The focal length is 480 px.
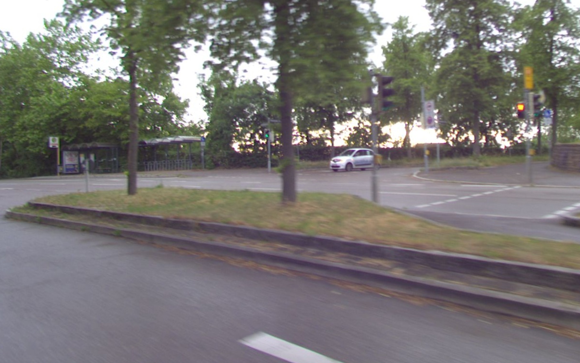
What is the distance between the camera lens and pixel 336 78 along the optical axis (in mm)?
7695

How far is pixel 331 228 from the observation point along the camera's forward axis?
8.01 metres

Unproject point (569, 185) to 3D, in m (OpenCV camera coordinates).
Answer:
(9.58, 0.16, 15.45)

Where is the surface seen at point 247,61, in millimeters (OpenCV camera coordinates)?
(-896, -2510, 10339)

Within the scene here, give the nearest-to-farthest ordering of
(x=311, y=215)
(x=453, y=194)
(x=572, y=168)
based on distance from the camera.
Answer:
(x=311, y=215) < (x=453, y=194) < (x=572, y=168)

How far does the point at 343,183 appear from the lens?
78.7 feet

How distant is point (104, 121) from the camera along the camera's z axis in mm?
45248

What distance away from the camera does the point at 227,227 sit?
27.6 feet

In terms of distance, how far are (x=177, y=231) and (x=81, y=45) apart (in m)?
46.5

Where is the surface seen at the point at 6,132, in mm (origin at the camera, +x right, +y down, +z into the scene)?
(-28084, -4893, 51572)

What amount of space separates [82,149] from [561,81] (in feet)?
137

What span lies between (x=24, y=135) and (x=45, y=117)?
27.9 feet

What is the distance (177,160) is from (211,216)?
34507 millimetres

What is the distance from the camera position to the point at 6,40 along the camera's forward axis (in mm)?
51619

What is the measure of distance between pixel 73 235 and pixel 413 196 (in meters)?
9.69

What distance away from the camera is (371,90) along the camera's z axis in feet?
26.5

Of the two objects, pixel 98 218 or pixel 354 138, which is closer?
pixel 98 218

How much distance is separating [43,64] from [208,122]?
18382 mm

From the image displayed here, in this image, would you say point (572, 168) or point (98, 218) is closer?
point (98, 218)

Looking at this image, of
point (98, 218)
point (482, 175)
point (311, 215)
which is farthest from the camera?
point (482, 175)

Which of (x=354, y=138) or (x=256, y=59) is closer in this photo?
(x=256, y=59)

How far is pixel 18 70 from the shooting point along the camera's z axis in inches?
1930

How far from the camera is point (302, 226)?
8.13 m
